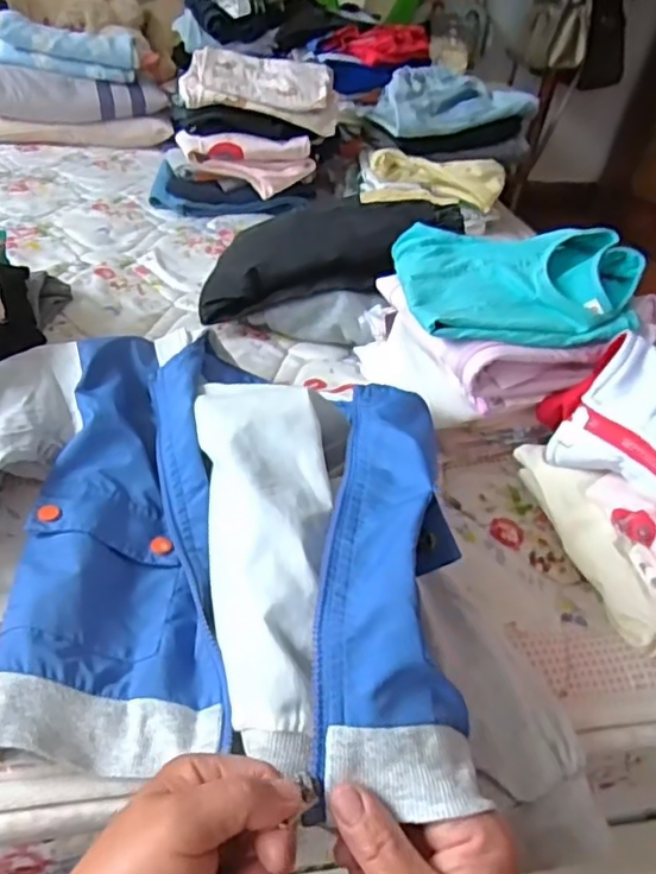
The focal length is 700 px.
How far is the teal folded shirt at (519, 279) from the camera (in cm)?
62.7
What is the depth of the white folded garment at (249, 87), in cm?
104.4
